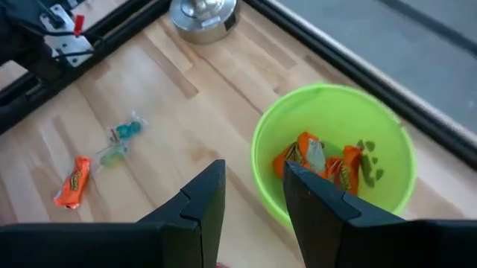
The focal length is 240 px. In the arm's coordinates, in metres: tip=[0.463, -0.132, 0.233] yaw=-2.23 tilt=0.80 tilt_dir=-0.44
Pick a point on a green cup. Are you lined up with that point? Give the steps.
Green cup: pixel (335, 152)
Where the gripper would land if lowered vertically: (277, 207)
Error right in the picture ≈ 0.074 m
Error up in the picture ≈ 0.080 m
Picture right, in the arm's axes = (cos(yaw), sin(yaw)) = (cos(-2.23), sin(-2.23)) = (-0.612, -0.790)
Picture up, in the arm's axes = (-sin(yaw), cos(yaw)) = (0.790, -0.612)
Move = error right × picture right + error up × picture up = 0.074 × (-0.612, -0.790) + 0.080 × (0.790, -0.612) = (0.018, -0.107) m
Goal = tip + move = (0.463, -0.132) + (0.018, -0.107) = (0.481, -0.239) m
Distance to move = √(0.018² + (-0.107)²) = 0.109 m
Lined up (within 0.02 m)? 0.109 ≥ 0.02, so no
